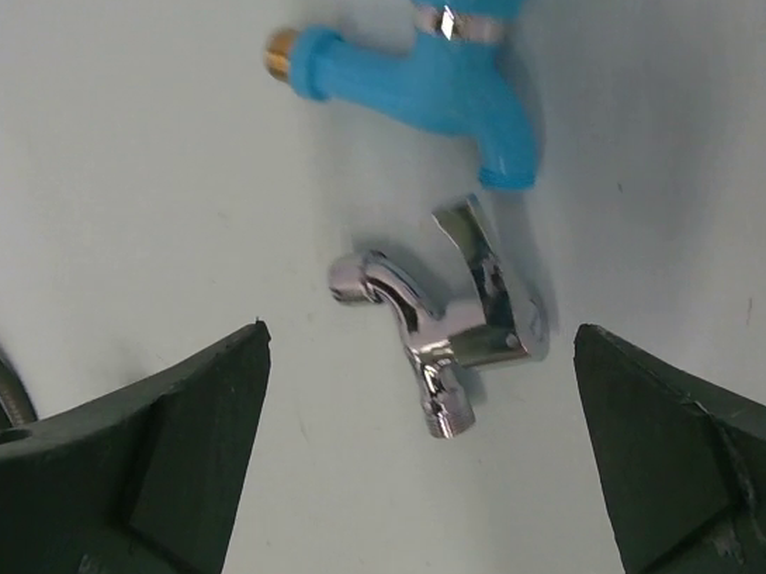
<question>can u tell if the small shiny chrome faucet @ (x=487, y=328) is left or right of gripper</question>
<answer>Right.</answer>
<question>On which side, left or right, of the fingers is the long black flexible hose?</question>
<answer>Left.</answer>
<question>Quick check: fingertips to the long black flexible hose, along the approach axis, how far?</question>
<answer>98 mm.</answer>
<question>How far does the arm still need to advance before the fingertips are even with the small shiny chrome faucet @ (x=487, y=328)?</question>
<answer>27 mm.</answer>
